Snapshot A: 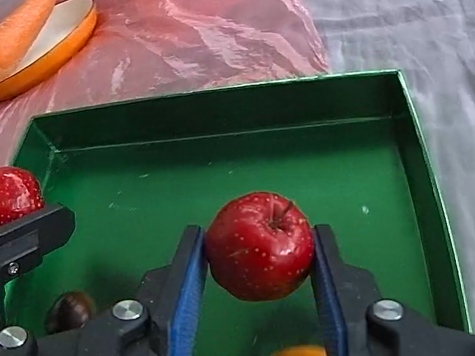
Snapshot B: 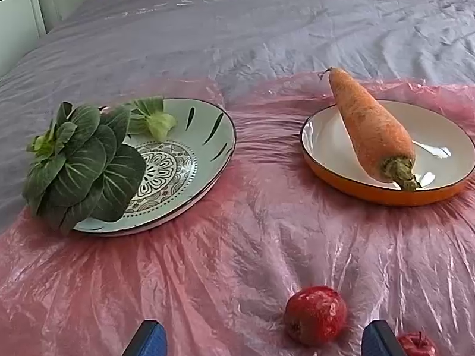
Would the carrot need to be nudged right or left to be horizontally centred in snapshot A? right
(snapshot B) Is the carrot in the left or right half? right
